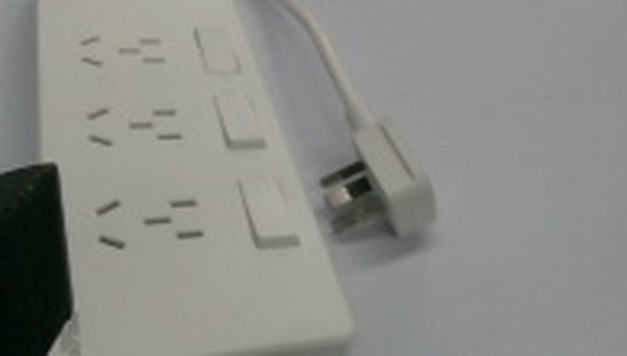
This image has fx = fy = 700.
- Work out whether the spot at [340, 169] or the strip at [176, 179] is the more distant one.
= spot at [340, 169]
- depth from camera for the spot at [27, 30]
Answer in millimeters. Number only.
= 310
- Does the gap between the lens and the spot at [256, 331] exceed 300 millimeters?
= No
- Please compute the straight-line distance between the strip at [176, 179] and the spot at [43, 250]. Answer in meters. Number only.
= 0.144
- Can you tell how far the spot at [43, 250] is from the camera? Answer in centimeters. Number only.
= 8.9
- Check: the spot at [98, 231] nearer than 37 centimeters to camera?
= Yes
